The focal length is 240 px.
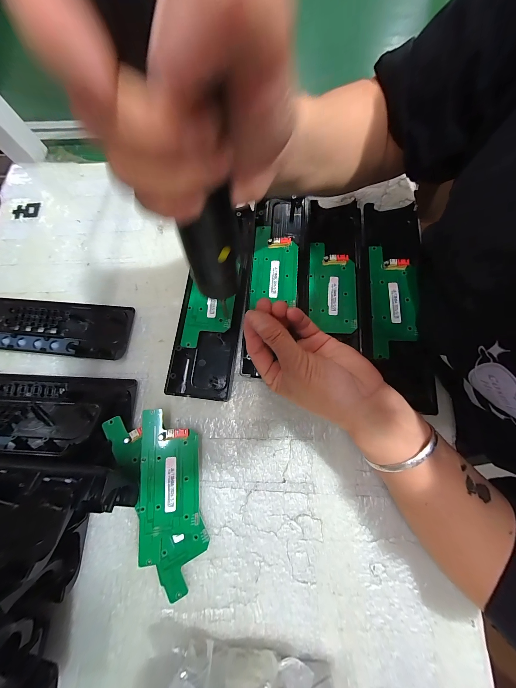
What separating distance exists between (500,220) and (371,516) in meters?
0.33

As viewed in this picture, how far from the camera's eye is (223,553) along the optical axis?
23.3cm

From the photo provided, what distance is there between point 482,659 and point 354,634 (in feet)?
0.34

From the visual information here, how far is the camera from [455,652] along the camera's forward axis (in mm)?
203

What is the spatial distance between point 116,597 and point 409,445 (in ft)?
1.00

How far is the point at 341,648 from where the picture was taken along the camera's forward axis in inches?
8.21

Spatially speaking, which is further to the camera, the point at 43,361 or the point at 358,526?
the point at 43,361

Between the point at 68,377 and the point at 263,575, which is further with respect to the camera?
the point at 68,377

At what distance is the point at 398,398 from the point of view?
0.604ft

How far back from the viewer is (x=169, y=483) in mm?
235

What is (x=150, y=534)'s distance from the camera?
8.82 inches

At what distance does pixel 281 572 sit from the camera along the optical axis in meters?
0.23

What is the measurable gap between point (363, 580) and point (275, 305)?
0.866 feet

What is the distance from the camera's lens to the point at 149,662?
0.22 meters

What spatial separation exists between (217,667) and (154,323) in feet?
1.06

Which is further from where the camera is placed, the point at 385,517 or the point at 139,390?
the point at 139,390

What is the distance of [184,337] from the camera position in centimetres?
27.7

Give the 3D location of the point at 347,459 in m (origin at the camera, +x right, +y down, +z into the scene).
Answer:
(0.092, 0.118, 0.246)

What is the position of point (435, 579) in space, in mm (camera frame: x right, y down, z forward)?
(157, 210, 213)

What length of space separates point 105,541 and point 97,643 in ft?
0.26

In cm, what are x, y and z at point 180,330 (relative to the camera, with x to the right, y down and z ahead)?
(-8.8, -1.5, 27.3)
